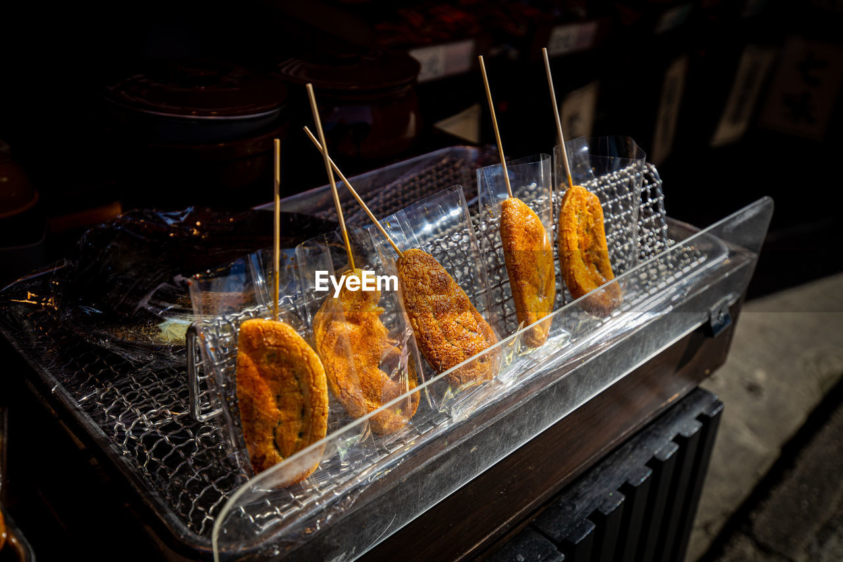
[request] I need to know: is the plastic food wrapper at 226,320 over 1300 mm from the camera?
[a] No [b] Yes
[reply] a
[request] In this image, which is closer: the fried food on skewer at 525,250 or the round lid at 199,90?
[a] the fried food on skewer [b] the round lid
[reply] a
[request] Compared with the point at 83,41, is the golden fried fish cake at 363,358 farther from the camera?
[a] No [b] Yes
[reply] a
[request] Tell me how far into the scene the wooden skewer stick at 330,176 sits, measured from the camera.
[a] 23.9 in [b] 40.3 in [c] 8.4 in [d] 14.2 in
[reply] a
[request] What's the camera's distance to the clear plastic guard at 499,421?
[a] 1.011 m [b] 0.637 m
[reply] b
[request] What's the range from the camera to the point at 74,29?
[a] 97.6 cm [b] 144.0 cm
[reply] a
